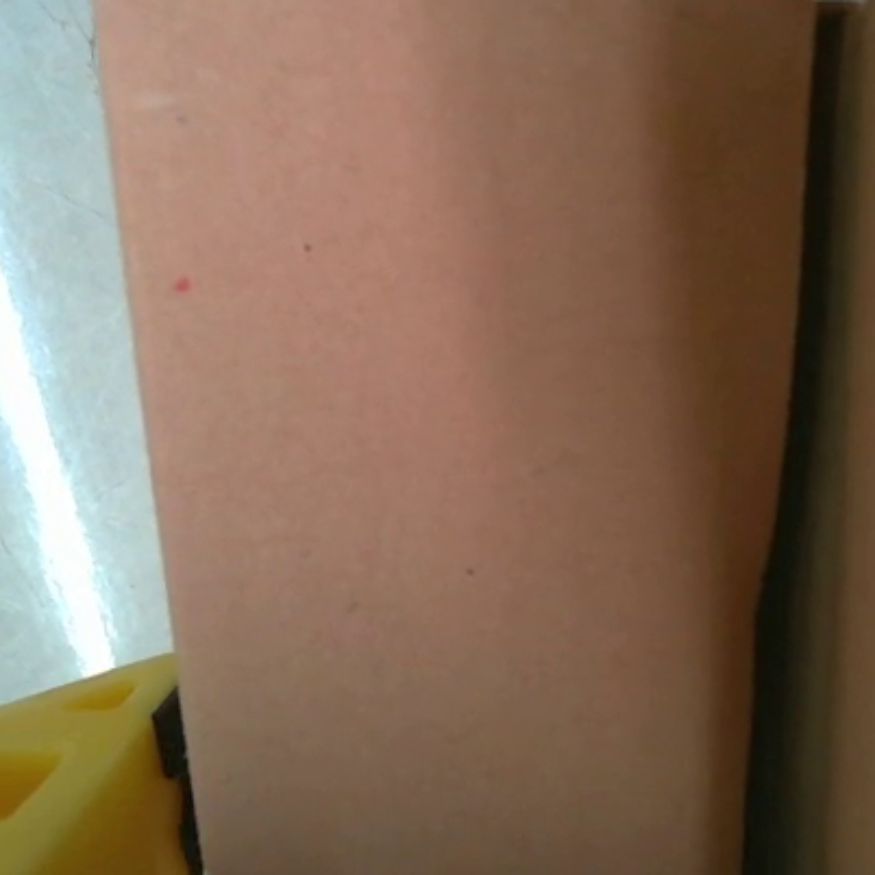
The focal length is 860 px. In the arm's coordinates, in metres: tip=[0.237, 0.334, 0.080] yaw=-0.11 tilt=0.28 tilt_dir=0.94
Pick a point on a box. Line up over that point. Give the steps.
Box: pixel (460, 138)
Where the gripper would land: (467, 697)
Error right in the image: about -0.003 m
Error up in the image: about 0.057 m
Image right, in the arm's axes = (cos(yaw), sin(yaw)) = (cos(-0.11), sin(-0.11)) = (0.994, -0.110)
Image up, in the arm's axes = (-sin(yaw), cos(yaw)) = (0.110, 0.994)
Move = error right * image right + error up * image up = -0.003 * (0.994, -0.110) + 0.057 * (0.110, 0.994) = (0.003, 0.057) m
Target = tip + move = (0.237, 0.334) + (0.003, 0.057) = (0.240, 0.391) m
Distance to move = sqrt(0.003^2 + 0.057^2) = 0.057 m
Lined up to begin with (within 0.02 m)? 0.057 >= 0.02, so no
